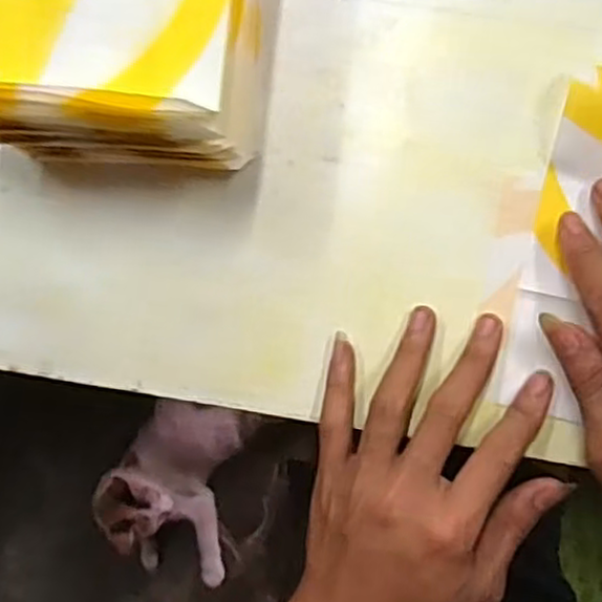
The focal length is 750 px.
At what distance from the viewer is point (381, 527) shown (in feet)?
1.03

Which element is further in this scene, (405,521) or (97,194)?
(97,194)

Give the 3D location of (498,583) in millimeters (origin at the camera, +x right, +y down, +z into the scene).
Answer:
(90, 128, 327)

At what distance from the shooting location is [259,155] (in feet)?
1.22

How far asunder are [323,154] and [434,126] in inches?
2.18

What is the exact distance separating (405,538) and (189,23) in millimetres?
230

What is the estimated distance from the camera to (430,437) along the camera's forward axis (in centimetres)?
32.6

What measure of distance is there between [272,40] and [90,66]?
0.316 ft

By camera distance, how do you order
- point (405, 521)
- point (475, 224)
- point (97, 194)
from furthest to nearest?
point (97, 194)
point (475, 224)
point (405, 521)

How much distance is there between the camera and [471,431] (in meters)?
0.35

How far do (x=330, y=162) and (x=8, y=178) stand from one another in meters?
0.17

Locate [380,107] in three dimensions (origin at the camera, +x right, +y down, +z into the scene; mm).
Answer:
(40, -93, 363)

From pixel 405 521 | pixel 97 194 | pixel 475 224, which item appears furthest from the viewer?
pixel 97 194

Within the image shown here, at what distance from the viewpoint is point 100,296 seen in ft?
1.27

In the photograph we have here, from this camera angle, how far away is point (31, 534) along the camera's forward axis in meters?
1.24

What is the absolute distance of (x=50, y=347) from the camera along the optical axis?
395 mm

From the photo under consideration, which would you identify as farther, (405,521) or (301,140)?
(301,140)

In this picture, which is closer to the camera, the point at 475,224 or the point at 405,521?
the point at 405,521

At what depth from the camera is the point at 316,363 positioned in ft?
1.20

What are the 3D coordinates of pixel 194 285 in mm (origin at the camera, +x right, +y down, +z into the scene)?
(-51, -7, 376)

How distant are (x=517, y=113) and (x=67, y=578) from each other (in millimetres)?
1098

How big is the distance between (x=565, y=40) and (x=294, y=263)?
166 millimetres

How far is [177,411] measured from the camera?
101.4 cm
